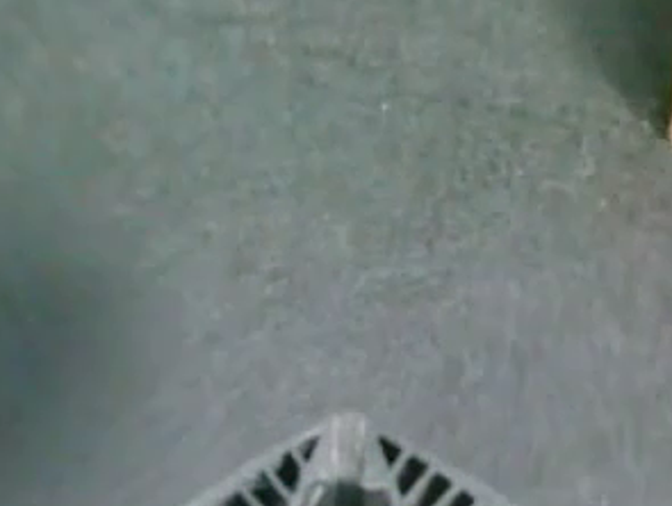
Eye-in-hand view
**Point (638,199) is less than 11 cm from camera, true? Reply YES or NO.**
NO.

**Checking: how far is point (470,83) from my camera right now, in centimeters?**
23.0 cm.

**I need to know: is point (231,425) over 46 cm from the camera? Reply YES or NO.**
NO.

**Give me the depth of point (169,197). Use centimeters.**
21.5 cm.

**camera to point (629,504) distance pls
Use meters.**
0.199 m.

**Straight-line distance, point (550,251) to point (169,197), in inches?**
3.1 in.

